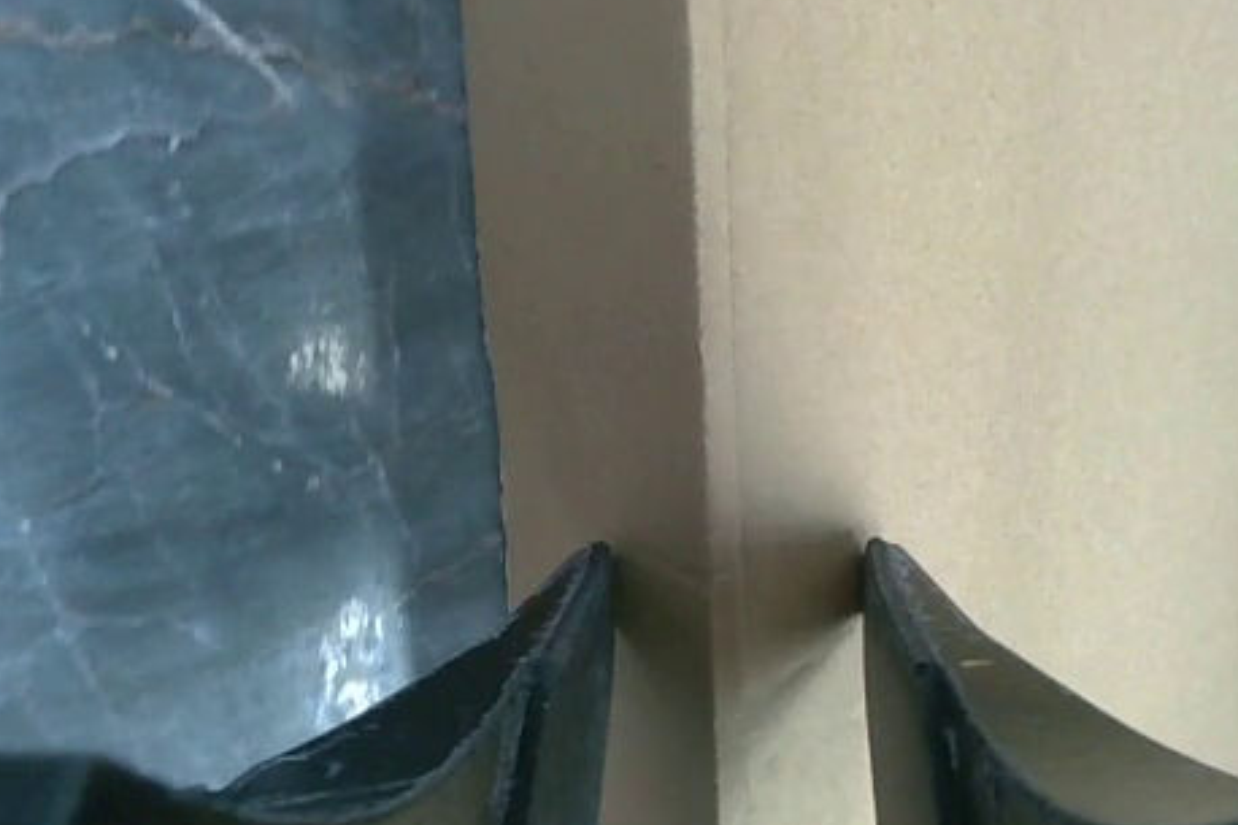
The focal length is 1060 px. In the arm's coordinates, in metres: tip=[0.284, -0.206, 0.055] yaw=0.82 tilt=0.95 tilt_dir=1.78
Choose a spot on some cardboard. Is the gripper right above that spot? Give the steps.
Cardboard: pixel (1033, 250)
Spot straight below the gripper: (738, 568)
Gap right in the picture ≈ 0.042 m
Gap up in the picture ≈ 0.045 m
Picture right, in the arm's axes = (cos(yaw), sin(yaw)) = (cos(0.82), sin(0.82)) = (0.682, 0.731)
Picture up, in the arm's axes = (-sin(yaw), cos(yaw)) = (-0.731, 0.682)
Move = gap right · picture right + gap up · picture up = 0.042 · (0.682, 0.731) + 0.045 · (-0.731, 0.682) = (-0.004, 0.061) m
New position = tip + move = (0.284, -0.206) + (-0.004, 0.061) = (0.280, -0.145) m
Distance to move = √((-0.004)² + 0.061²) = 0.061 m
Lined up (within 0.02 m)? 0.061 ≥ 0.02, so no
